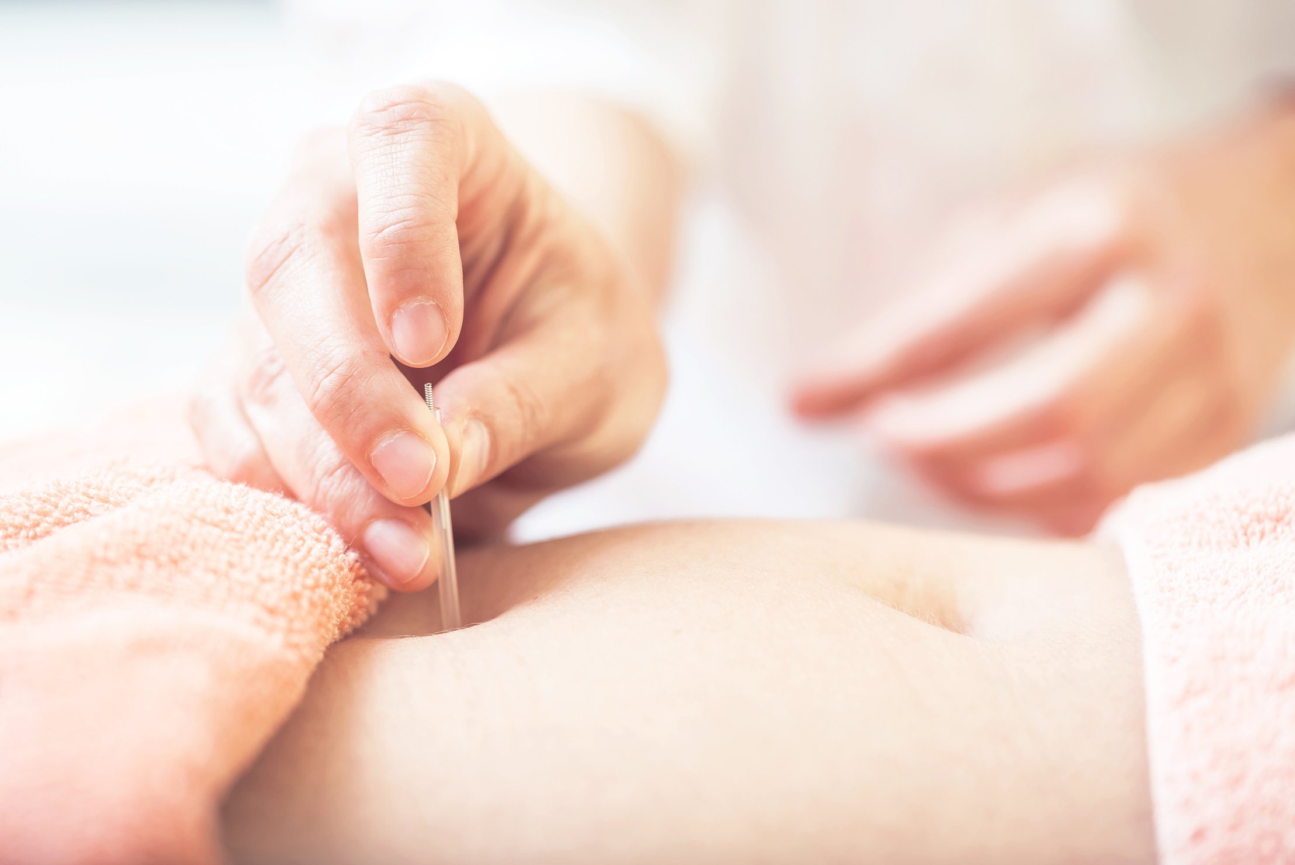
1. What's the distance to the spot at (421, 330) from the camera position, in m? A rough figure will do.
0.24 m
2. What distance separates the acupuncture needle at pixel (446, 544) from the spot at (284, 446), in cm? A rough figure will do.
3 cm
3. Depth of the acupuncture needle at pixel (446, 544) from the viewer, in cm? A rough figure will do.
25 cm
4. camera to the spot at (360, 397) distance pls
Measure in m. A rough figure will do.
0.24 m
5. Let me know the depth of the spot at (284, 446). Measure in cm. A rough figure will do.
26 cm
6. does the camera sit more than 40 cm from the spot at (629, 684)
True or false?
False
